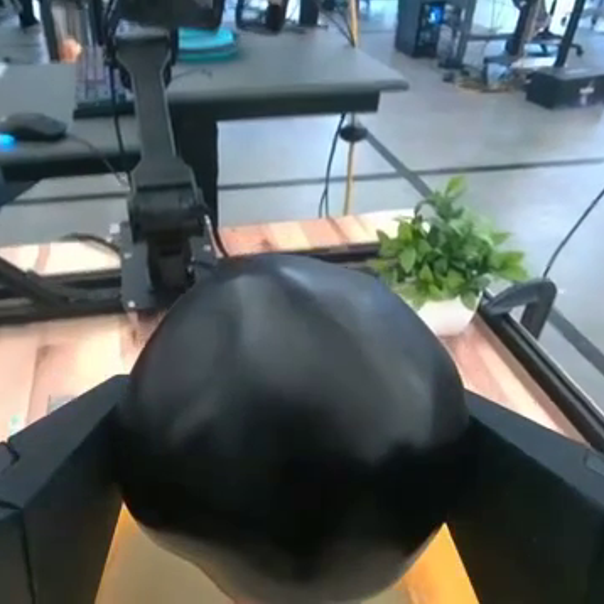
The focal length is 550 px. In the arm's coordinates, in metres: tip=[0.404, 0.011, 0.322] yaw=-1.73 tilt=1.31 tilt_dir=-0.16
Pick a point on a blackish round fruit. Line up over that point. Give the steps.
Blackish round fruit: at (291, 410)
Where the gripper would land: (288, 396)
Offset right in the picture ~ -0.003 m
Offset up in the picture ~ -0.027 m
Picture right, in the arm's axes = (cos(yaw), sin(yaw)) = (cos(-1.73), sin(-1.73)) = (-0.159, -0.987)
Picture up, in the arm's axes = (-sin(yaw), cos(yaw)) = (0.987, -0.159)
Move = offset right * picture right + offset up * picture up = -0.003 * (-0.159, -0.987) + (-0.027) * (0.987, -0.159) = (-0.026, 0.007) m
Target = tip + move = (0.404, 0.011) + (-0.026, 0.007) = (0.378, 0.018) m
Length of the move = sqrt((-0.026)**2 + 0.007**2) = 0.027 m
Lined up before the move (within 0.02 m)? 0.027 >= 0.02, so no
